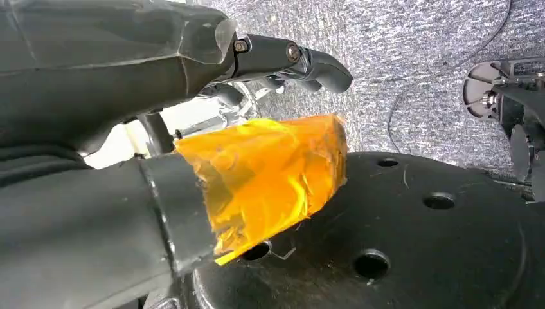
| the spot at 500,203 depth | 8.3 centimetres |
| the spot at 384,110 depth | 62.5 centimetres |
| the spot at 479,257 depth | 6.7 centimetres |
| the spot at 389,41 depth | 55.6 centimetres |
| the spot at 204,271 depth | 8.4 centimetres |
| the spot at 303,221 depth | 9.0 centimetres |
